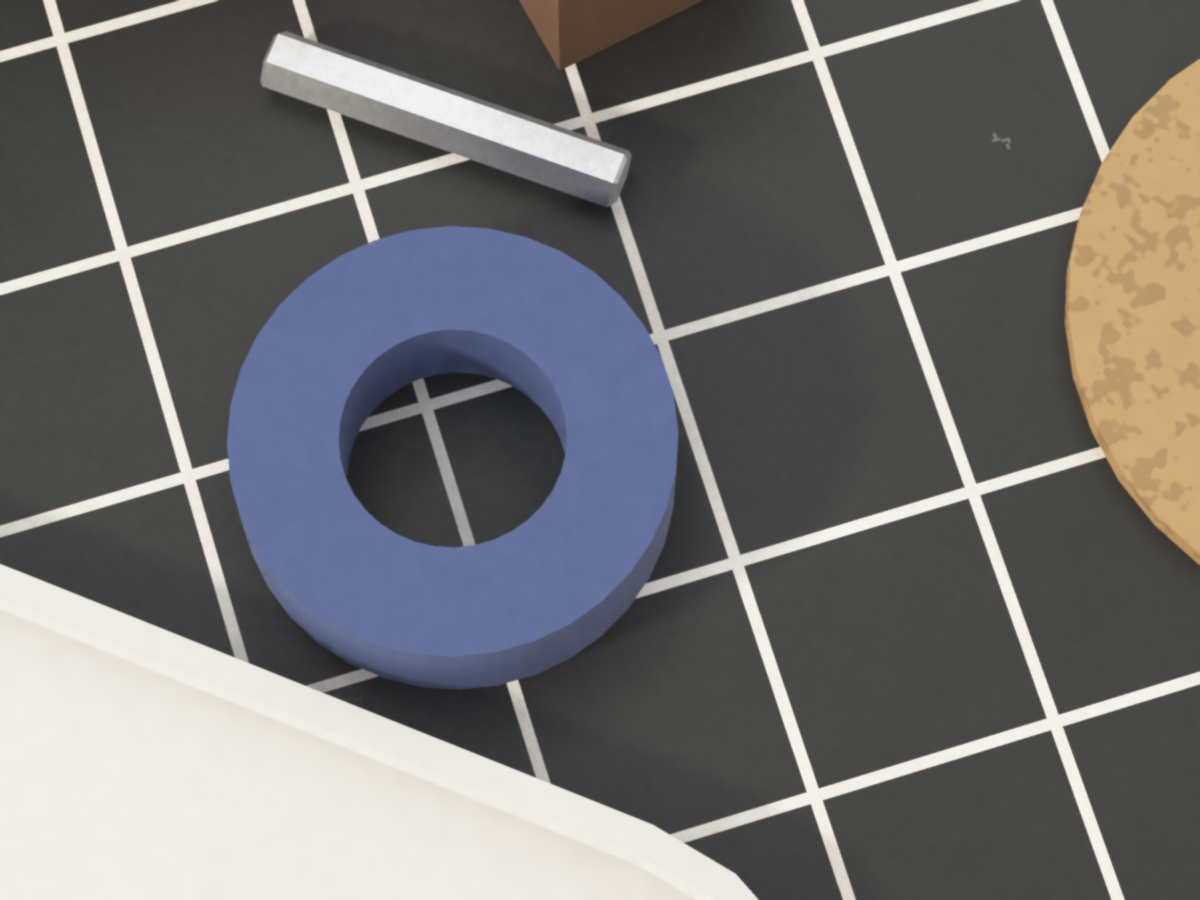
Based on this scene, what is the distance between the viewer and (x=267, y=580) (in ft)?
1.757

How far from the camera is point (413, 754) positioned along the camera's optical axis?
52.3 centimetres

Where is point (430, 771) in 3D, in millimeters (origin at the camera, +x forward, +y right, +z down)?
(522, -23, 45)

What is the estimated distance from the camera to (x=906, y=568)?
1.777 ft

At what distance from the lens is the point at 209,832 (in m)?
0.527

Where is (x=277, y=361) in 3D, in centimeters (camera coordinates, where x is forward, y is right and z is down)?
(53.1, -4.5, -1.2)

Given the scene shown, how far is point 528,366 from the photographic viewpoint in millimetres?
535

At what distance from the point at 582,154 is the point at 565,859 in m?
0.104

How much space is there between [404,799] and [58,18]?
13.2cm

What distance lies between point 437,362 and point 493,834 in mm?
69

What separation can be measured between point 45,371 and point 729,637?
107 mm

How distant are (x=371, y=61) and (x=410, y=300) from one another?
0.046 m

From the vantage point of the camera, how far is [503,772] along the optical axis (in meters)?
0.522

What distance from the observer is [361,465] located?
1.792 feet

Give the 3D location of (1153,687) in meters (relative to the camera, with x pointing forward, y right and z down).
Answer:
(0.536, 0.079, 0.034)

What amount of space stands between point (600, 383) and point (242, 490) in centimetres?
5.2

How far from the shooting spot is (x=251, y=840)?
20.73 inches

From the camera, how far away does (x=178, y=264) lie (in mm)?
555
